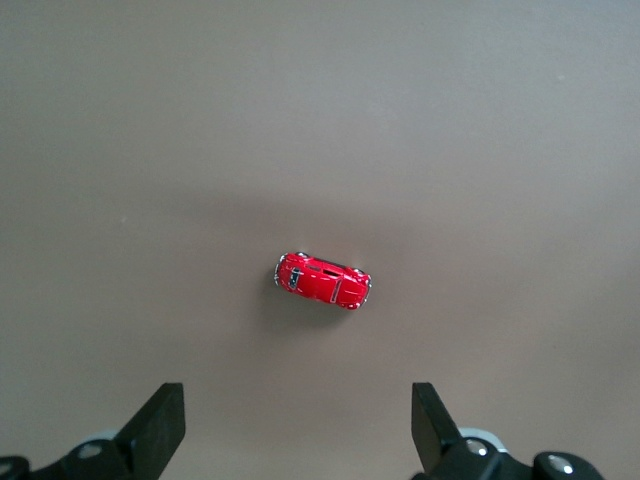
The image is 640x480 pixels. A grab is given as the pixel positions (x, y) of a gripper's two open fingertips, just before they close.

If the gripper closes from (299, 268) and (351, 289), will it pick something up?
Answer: No

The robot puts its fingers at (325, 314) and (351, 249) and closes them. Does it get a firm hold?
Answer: Yes

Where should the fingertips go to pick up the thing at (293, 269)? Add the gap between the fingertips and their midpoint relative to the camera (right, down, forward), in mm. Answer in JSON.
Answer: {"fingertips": [[313, 304], [330, 251]], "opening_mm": 69, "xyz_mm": [-1, 40, 458]}

